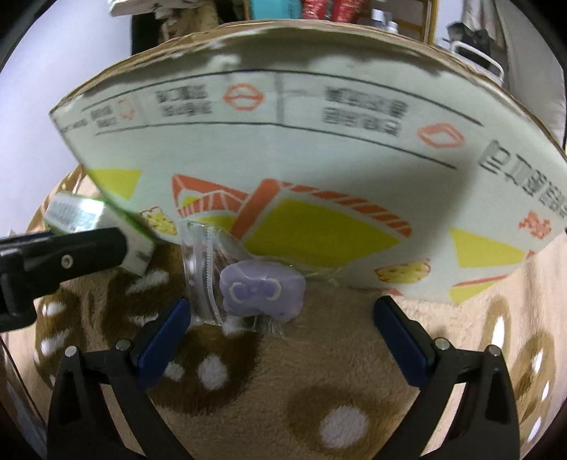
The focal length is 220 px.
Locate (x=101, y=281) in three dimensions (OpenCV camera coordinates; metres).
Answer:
(-0.138, 0.035, 0.121)

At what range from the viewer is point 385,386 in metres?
0.09

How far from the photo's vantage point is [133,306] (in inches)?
4.53

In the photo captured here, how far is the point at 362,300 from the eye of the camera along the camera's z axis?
11.2 centimetres

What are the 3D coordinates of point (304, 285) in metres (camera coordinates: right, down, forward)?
(0.010, 0.023, 0.098)

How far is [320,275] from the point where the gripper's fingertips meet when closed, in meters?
0.03

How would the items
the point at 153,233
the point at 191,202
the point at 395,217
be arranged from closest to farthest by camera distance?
the point at 395,217 → the point at 191,202 → the point at 153,233

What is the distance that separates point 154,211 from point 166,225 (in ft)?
0.04

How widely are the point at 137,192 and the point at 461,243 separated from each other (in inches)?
5.34

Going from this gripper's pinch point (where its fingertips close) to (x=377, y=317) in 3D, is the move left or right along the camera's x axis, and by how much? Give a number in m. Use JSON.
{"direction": "right", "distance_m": 0.048}

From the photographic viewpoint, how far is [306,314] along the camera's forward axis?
11.0cm

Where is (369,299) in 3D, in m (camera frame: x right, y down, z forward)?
(0.048, 0.036, 0.112)

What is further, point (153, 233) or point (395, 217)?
point (153, 233)

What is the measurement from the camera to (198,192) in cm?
7.4

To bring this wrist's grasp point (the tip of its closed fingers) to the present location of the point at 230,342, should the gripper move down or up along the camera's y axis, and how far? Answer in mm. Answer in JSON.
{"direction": "down", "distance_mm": 21}

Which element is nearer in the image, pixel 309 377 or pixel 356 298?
pixel 309 377

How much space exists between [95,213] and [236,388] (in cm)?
11.2

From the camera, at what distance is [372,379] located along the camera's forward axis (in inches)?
3.53

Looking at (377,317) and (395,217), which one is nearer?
(395,217)

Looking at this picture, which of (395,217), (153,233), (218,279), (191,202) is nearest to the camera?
(395,217)

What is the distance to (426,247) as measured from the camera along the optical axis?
6.4 cm

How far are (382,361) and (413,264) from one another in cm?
5.9

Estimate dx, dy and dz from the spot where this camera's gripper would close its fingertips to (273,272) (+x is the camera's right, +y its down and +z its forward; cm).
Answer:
(-0.5, -2.0, -3.7)

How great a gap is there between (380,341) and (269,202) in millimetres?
94

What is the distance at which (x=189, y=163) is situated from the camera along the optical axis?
61 millimetres

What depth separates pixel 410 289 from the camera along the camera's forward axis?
9.6 cm

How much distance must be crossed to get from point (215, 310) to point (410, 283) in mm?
101
